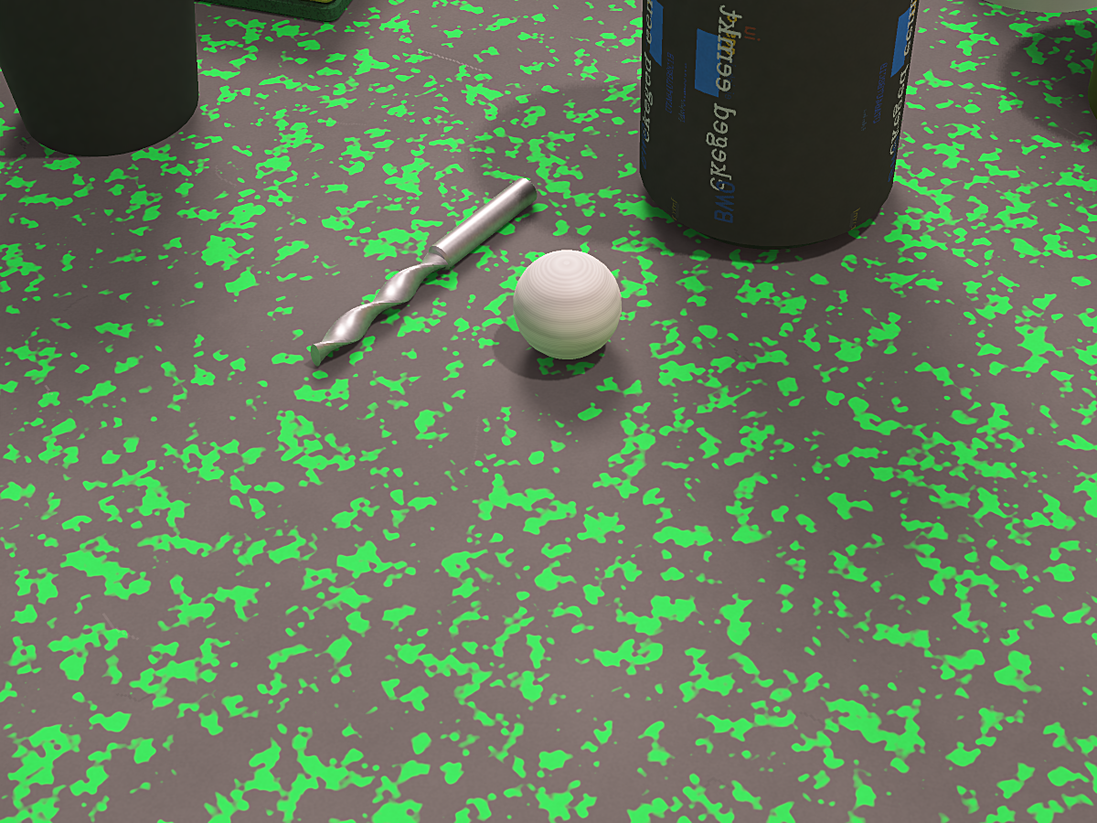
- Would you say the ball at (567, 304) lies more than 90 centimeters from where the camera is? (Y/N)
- N
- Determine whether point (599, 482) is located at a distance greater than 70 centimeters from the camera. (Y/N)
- N
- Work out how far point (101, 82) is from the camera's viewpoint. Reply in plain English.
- It's about 47 centimeters away.
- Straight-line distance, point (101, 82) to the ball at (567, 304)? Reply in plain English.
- roughly 15 centimeters
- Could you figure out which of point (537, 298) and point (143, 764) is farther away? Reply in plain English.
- The farther one is point (537, 298).
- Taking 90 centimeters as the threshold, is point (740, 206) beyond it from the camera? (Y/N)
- N
